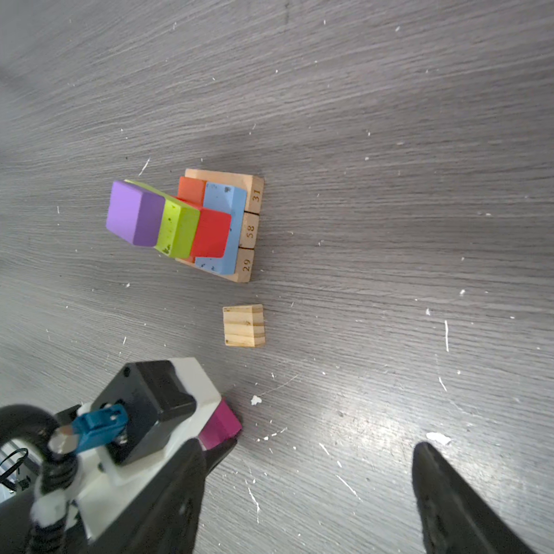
**Question:** If something struck the purple cube @ (134, 204) on its left as seen in the photo, would the purple cube @ (134, 204) move toward the middle or the edge of the frame?
**Answer:** the middle

**Question:** Which of the purple cube @ (134, 204) or the magenta cube @ (223, 425) could be slid right, as the camera sees it, without getting any closer to the other?
**Answer:** the magenta cube

**Question:** Would panning the wrist camera slightly left bring the lime-green block @ (180, 216) nearer the image centre?
**Answer:** yes

